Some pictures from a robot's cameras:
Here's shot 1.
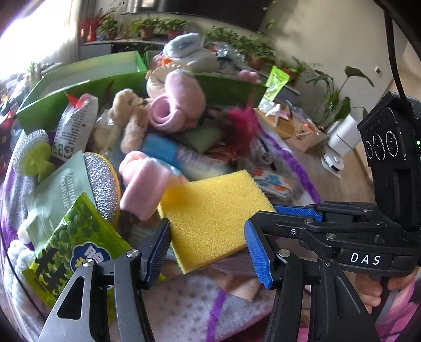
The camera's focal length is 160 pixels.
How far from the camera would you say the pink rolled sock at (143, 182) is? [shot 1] Estimated at 0.121 m.
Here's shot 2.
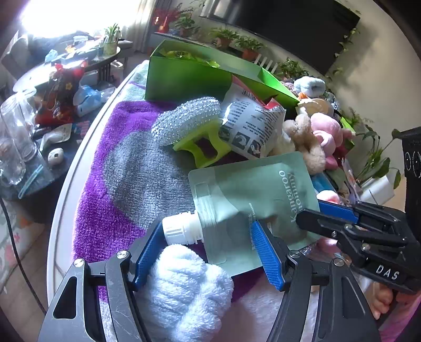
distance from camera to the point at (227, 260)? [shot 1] Looks like 0.152 m.
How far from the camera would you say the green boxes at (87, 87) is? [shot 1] It's roughly 0.171 m from the lens.
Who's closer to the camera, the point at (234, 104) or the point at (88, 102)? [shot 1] The point at (88, 102) is nearer the lens.
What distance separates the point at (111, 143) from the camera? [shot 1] It's 0.178 m away.
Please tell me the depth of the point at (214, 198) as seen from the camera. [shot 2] Roughly 0.124 m from the viewpoint.
